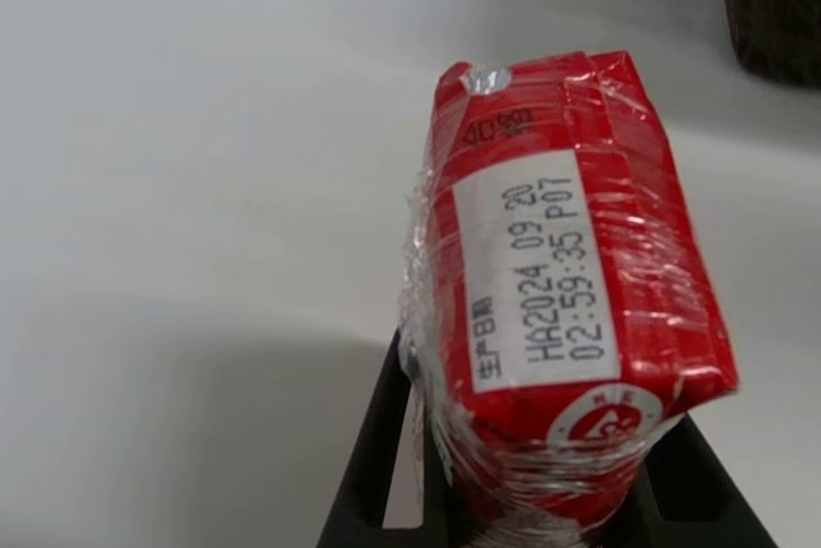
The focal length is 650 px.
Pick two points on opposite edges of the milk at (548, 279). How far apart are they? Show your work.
Real size ≈ 7.3 cm
Edges: (500, 66), (605, 529)
Apparent size = √((605 - 500)² + (529 - 66)²) = 475 px
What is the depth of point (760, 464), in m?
0.162
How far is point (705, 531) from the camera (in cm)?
9.3
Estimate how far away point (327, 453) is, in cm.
16.0
